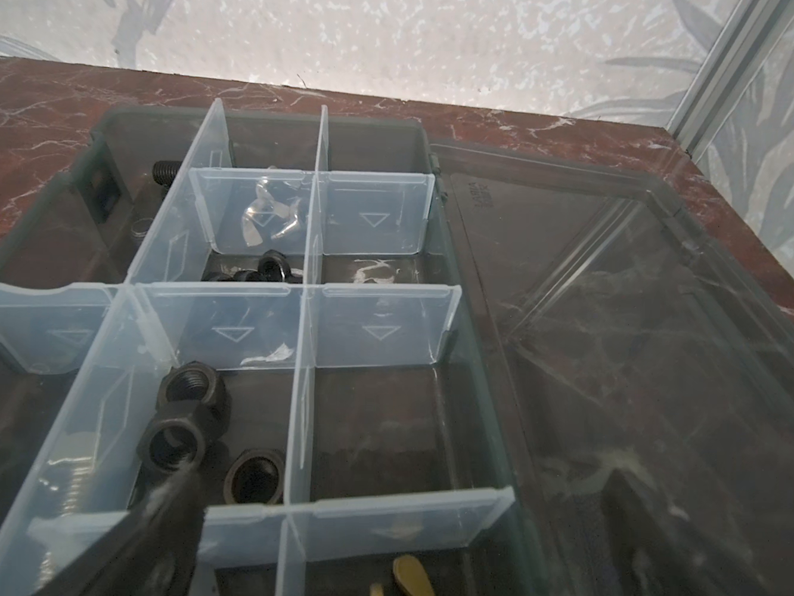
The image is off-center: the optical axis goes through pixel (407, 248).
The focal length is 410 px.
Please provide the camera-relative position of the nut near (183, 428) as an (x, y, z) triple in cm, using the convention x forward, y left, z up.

(14.6, 7.7, -5.7)

